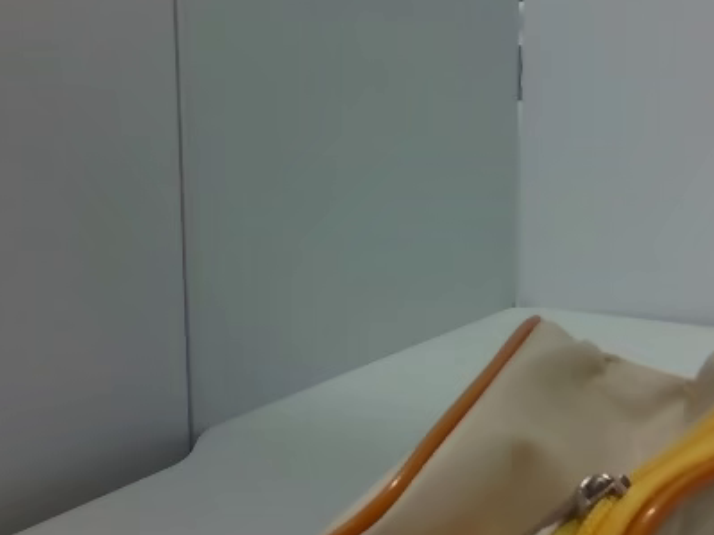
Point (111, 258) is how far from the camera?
Approx. 55.2 cm.

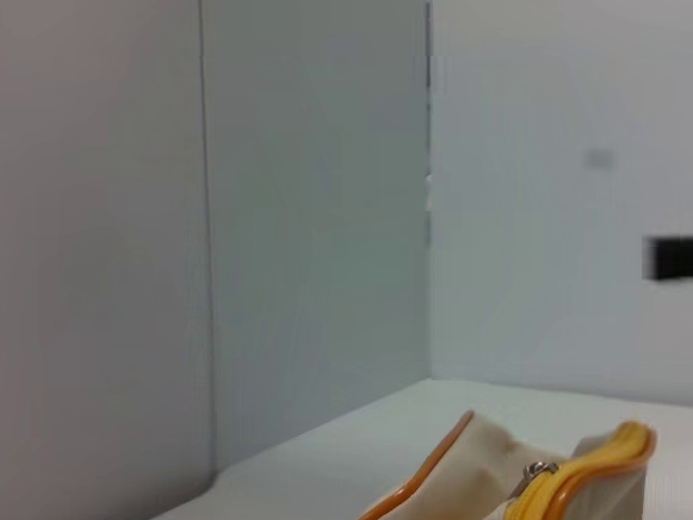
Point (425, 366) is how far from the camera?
Approx. 97.6 cm.

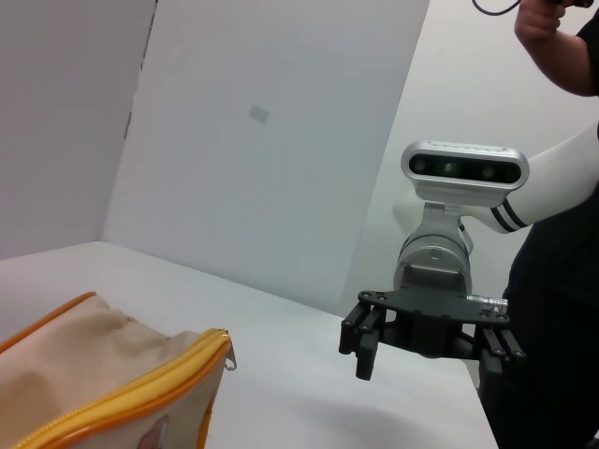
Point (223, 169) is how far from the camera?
Approx. 94.4 cm.

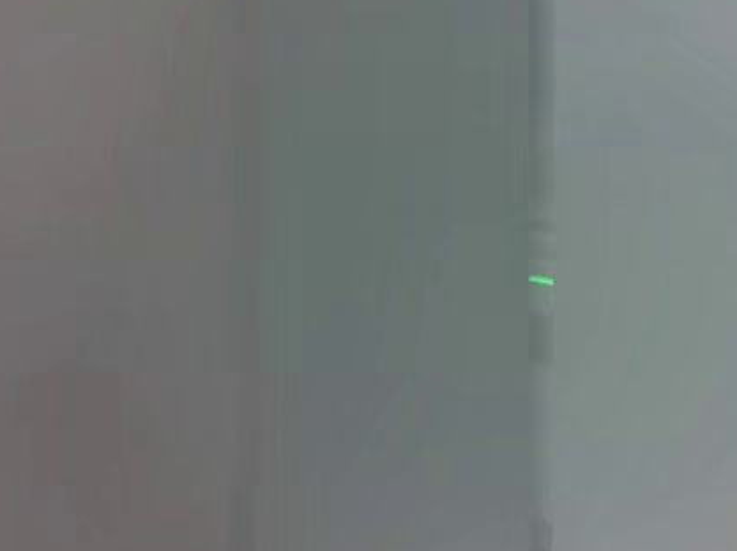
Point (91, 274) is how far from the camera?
Approx. 51.1 cm.

